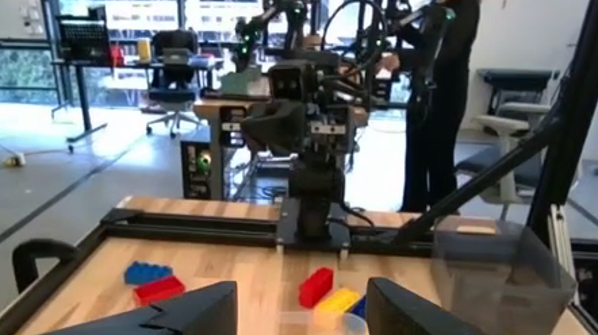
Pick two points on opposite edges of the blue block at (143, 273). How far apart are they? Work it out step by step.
Real span ≈ 6.9 cm
Edge pixels: (125, 273), (171, 273)
Span in pixels = 171 - 125 = 46 px
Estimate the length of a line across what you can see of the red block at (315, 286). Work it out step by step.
Real span ≈ 6.8 cm
Edge pixels: (299, 303), (332, 270)
Span in pixels = sqrt((332 - 299)^2 + (303 - 270)^2) = 47 px
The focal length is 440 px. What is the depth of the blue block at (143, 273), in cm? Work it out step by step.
Depth = focal length * real span / span in pixels = 440 * 6.9 / 46 = 66.0 cm
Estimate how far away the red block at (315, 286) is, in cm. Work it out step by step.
Depth = focal length * real span / span in pixels = 440 * 6.8 / 47 = 63.7 cm
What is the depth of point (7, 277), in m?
2.172
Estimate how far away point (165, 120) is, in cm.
428.0
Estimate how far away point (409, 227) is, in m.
0.737
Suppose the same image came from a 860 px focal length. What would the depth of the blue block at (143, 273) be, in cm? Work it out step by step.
Depth = focal length * real span / span in pixels = 860 * 6.9 / 46 = 129.0 cm
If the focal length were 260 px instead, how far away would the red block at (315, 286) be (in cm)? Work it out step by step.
Depth = focal length * real span / span in pixels = 260 * 6.8 / 47 = 37.6 cm
